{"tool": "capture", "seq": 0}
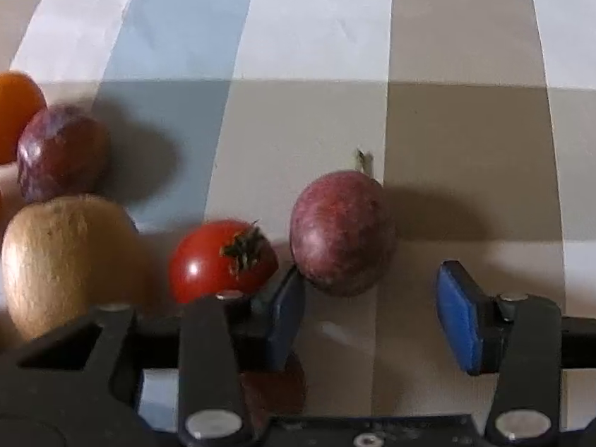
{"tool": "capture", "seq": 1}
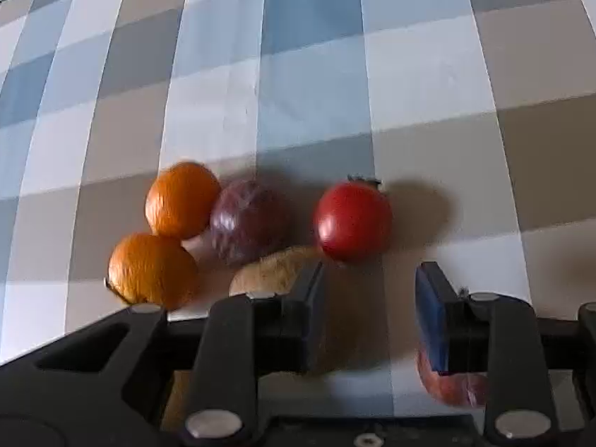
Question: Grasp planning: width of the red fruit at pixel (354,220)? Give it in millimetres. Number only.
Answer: 36

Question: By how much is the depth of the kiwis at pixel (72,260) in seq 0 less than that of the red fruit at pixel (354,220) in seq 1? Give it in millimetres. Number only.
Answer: 88

